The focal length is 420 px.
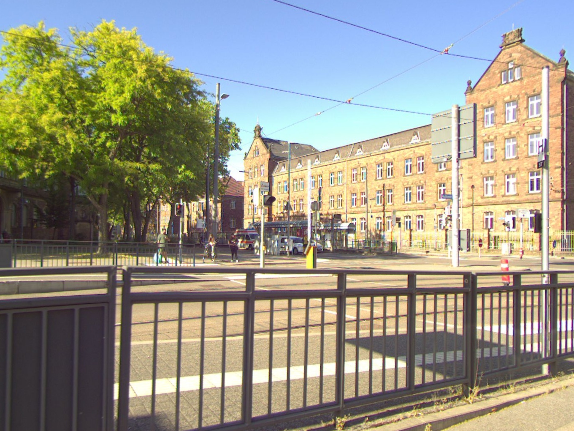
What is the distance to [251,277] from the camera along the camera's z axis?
12928 mm

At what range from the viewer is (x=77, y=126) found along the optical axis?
83.1ft

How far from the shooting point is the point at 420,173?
191 ft

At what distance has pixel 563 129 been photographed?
150ft

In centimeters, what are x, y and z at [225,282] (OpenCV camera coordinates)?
(-177, 184, 1174)

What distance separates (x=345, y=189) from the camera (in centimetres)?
6909

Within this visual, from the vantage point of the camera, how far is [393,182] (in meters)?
61.6

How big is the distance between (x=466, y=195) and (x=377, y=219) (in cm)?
1620

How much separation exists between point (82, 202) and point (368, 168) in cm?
4450

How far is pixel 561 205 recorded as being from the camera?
4495 centimetres

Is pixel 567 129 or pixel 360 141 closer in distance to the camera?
pixel 567 129

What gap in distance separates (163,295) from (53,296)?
2406 mm

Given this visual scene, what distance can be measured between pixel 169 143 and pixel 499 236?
39.6 metres

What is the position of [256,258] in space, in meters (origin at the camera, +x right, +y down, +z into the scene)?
(-1.77, 2.38, 23.89)

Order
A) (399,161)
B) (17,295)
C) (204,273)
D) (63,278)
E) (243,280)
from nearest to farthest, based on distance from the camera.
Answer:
(17,295), (63,278), (243,280), (204,273), (399,161)

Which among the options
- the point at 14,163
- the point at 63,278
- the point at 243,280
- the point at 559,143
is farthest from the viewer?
the point at 559,143

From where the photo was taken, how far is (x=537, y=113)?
4.52 metres

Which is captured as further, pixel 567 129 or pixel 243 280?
pixel 567 129

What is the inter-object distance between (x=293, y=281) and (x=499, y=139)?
44392 mm

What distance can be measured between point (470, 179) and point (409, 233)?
939 centimetres

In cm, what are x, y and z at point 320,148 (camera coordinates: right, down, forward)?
(576, -1152, 7578)

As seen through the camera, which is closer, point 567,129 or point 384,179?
point 567,129

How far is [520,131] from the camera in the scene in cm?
4739
